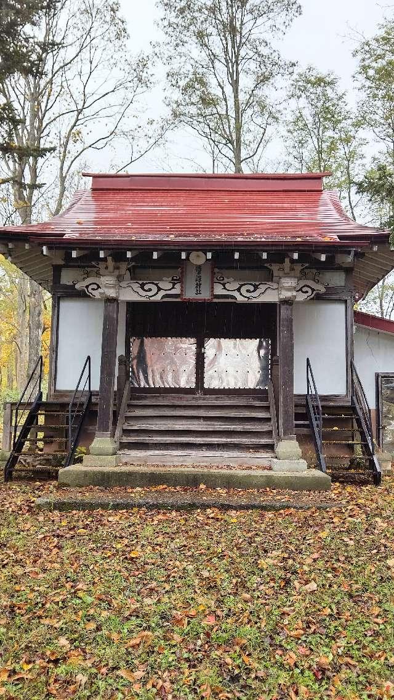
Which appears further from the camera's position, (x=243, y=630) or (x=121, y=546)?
(x=121, y=546)

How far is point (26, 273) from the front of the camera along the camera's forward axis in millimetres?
12008

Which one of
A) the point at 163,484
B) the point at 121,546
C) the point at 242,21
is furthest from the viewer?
the point at 242,21

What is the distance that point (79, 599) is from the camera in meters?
4.88

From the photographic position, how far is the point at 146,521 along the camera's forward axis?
6586 mm

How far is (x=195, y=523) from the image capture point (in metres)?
6.50

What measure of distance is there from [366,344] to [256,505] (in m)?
6.10

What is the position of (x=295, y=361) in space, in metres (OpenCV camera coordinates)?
(1.86, 0.21, 10.22)

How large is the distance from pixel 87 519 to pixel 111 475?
49.8 inches

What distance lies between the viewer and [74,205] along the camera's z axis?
12.0m

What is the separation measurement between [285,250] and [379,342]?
4.38 metres

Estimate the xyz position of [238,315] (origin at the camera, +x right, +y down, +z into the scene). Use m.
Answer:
(0.85, -0.70, 11.02)

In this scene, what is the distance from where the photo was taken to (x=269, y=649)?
4.24m

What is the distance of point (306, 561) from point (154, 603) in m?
1.66

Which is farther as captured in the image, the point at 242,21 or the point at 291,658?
the point at 242,21

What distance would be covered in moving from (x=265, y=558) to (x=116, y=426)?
15.0 ft

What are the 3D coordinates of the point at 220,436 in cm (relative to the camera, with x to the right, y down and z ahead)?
(41, 151, 941)

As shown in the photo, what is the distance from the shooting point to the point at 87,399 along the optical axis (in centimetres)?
983

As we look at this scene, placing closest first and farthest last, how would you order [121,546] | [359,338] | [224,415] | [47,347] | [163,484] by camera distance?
1. [121,546]
2. [163,484]
3. [224,415]
4. [359,338]
5. [47,347]

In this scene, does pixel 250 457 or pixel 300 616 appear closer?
pixel 300 616

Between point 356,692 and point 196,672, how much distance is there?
1.15m

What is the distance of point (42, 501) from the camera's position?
7133mm

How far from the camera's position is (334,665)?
4066 mm
